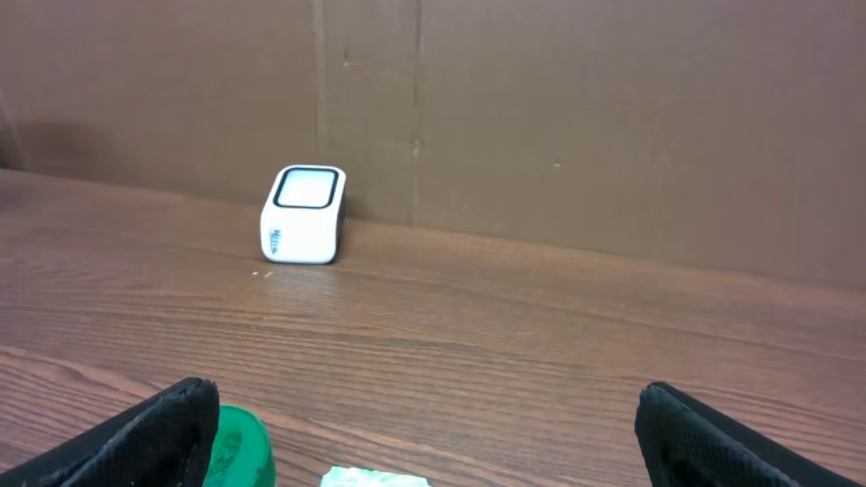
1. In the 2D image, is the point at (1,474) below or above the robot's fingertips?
Below.
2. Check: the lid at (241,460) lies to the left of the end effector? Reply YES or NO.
YES.
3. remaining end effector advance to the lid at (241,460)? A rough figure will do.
About 6 centimeters.
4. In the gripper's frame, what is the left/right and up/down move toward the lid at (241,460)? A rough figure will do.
Left by 8 centimeters; down by 10 centimeters.
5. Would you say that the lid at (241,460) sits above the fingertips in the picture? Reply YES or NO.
NO.
